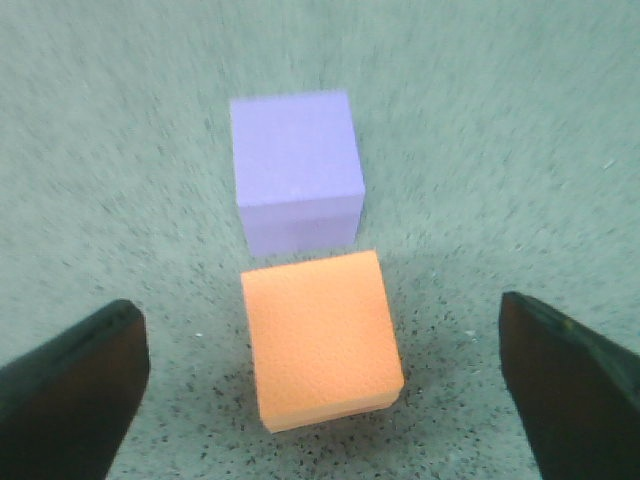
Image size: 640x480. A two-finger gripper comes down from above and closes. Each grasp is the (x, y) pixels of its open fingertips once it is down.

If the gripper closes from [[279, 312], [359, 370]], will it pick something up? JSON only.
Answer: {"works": false, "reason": "too_narrow"}

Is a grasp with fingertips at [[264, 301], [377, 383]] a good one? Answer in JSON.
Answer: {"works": false, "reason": "too_narrow"}

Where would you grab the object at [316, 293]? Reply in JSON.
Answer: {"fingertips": [[230, 365], [405, 330]]}

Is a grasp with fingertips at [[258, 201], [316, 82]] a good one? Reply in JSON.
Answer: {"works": false, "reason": "finger_hits_object"}

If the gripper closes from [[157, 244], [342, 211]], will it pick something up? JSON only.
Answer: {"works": false, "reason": "finger_hits_object"}

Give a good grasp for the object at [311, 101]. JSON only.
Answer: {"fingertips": [[218, 186], [372, 172]]}

